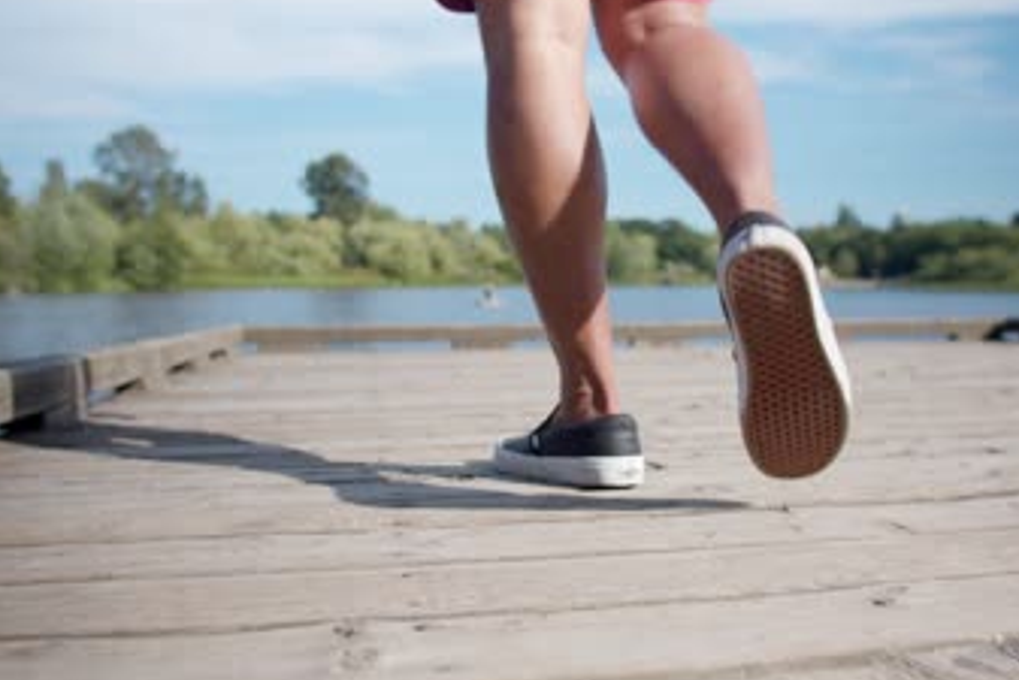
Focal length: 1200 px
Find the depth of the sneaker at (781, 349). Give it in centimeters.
122.2 cm
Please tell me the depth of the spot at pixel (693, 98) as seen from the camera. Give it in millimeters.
1387 mm
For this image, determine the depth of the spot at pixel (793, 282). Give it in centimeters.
120.9 cm
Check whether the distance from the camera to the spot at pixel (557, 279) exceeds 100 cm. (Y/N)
Y
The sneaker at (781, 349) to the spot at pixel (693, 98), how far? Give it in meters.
0.341 m
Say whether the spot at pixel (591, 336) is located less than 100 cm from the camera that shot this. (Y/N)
N
